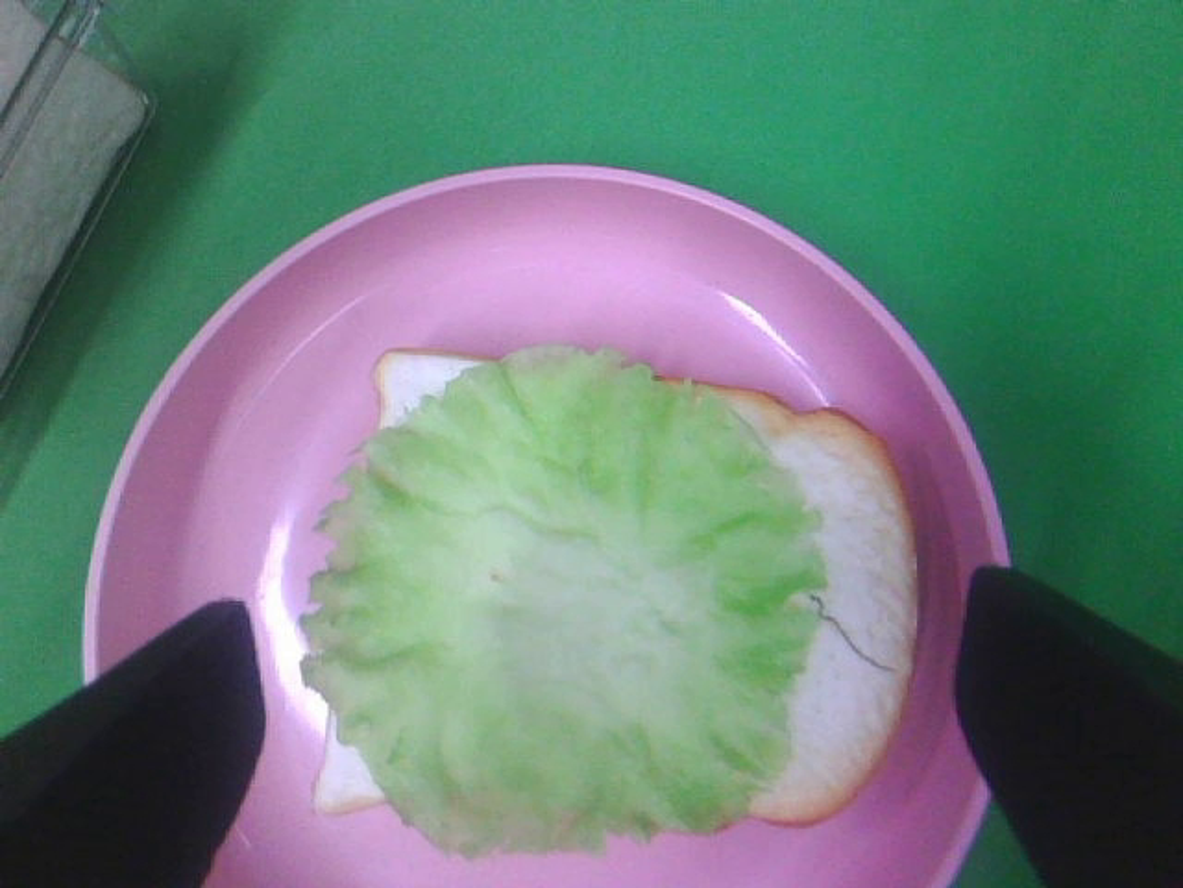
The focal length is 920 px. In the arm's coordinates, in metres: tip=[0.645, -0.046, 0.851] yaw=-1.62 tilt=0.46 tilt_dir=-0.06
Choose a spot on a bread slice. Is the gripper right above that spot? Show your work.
Bread slice: pixel (847, 694)
Spot straight below the gripper: (579, 585)
Offset right in the picture ≈ 0.061 m
Offset up in the picture ≈ -0.023 m
Picture right, in the arm's axes = (cos(yaw), sin(yaw)) = (cos(-1.62), sin(-1.62)) = (-0.049, -0.999)
Picture up, in the arm's axes = (-sin(yaw), cos(yaw)) = (0.999, -0.049)
Move = offset right × picture right + offset up × picture up = 0.061 × (-0.049, -0.999) + (-0.023) × (0.999, -0.049) = (-0.026, -0.060) m
New position = tip + move = (0.645, -0.046) + (-0.026, -0.060) = (0.619, -0.106) m
Length of the move = √((-0.026)² + (-0.060)²) = 0.065 m
Lined up (within 0.02 m)? 0.065 ≥ 0.02, so no
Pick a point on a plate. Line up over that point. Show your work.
Plate: pixel (490, 259)
Spot straight below the gripper: (579, 585)
Offset right in the picture ≈ -0.023 m
Offset up in the picture ≈ 0.083 m
Picture right, in the arm's axes = (cos(yaw), sin(yaw)) = (cos(-1.62), sin(-1.62)) = (-0.049, -0.999)
Picture up, in the arm's axes = (-sin(yaw), cos(yaw)) = (0.999, -0.049)
Move = offset right × picture right + offset up × picture up = -0.023 × (-0.049, -0.999) + 0.083 × (0.999, -0.049) = (0.084, 0.019) m
New position = tip + move = (0.645, -0.046) + (0.084, 0.019) = (0.729, -0.027) m
Length of the move = √(0.084² + 0.019²) = 0.086 m
Lined up before moving (within 0.02 m)? 0.086 ≥ 0.02, so no
